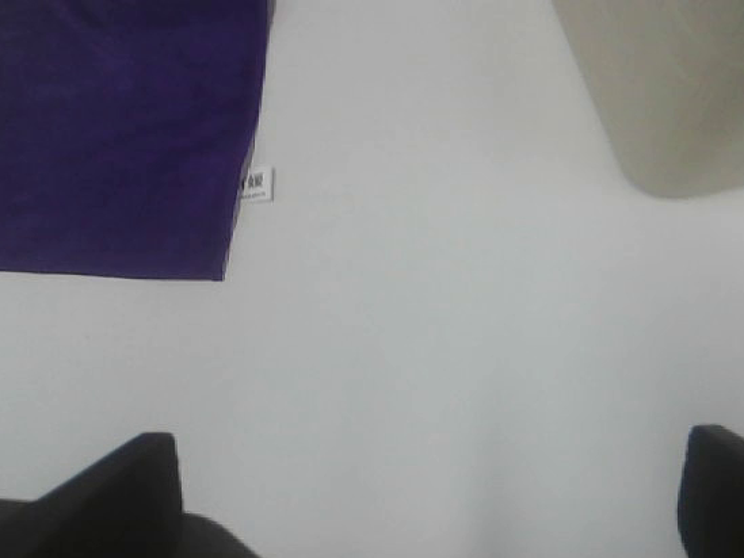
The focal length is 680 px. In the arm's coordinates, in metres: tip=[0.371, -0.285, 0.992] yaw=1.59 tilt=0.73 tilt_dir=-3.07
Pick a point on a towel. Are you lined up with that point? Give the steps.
Towel: at (125, 130)
Where the gripper would land if lowered straight down: (437, 529)
Error right in the picture ≈ -0.186 m
Error up in the picture ≈ 0.229 m
Picture right, in the arm's axes = (cos(yaw), sin(yaw)) = (cos(1.59), sin(1.59)) = (-0.019, 1.000)
Picture up, in the arm's axes = (-sin(yaw), cos(yaw)) = (-1.000, -0.019)
Move = error right × picture right + error up × picture up = -0.186 × (-0.019, 1.000) + 0.229 × (-1.000, -0.019) = (-0.225, -0.190) m
Target = tip + move = (0.371, -0.285) + (-0.225, -0.190) = (0.146, -0.475) m
Length of the move = √((-0.225)² + (-0.190)²) = 0.294 m
Lined up (within 0.02 m)? 0.294 ≥ 0.02, so no
